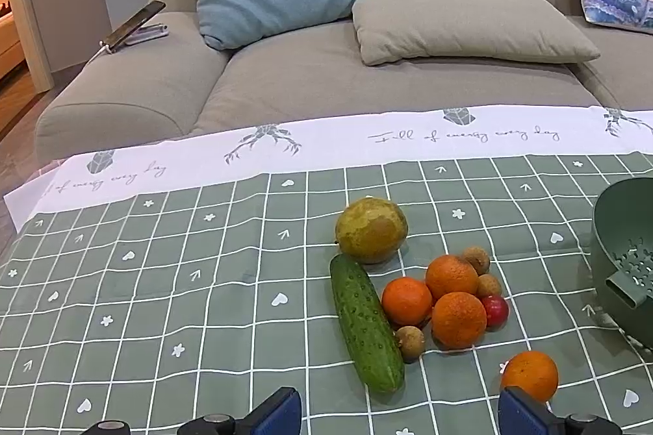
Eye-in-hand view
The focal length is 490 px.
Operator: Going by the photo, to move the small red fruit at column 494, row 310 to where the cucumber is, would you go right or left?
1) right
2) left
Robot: 2)
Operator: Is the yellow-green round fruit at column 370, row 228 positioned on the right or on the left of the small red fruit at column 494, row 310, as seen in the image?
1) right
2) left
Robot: 2)
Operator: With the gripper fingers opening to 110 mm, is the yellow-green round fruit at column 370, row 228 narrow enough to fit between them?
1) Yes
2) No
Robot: 1)
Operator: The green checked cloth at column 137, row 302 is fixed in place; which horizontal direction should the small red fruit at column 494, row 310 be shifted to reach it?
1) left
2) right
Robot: 1)
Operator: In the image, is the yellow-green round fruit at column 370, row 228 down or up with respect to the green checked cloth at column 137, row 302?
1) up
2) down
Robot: 1)
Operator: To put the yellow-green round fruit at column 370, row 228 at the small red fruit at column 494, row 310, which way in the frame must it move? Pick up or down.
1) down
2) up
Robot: 1)
